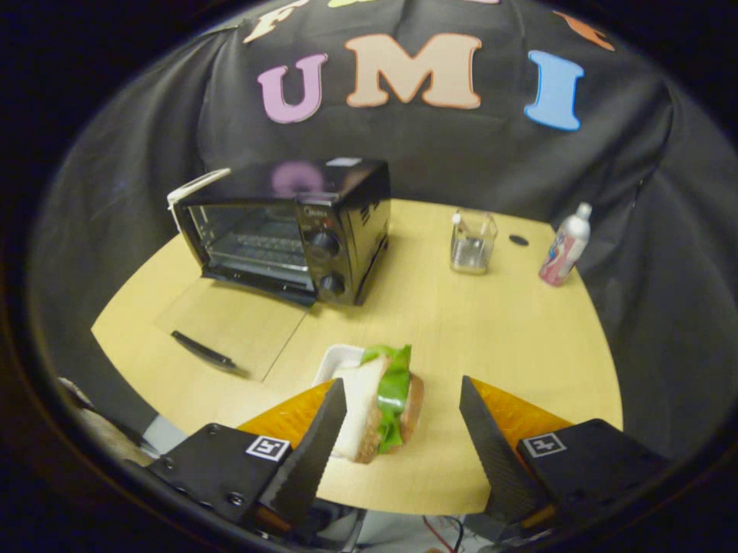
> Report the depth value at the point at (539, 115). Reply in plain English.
The depth of the point at (539, 115) is 39.8 cm.
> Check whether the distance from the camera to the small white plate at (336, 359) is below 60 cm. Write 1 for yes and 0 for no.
1
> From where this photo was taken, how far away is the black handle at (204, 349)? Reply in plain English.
Looking through the camera, the black handle at (204, 349) is about 30.4 cm away.
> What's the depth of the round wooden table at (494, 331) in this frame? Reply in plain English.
Measured from the camera, the round wooden table at (494, 331) is 34.0 cm away.
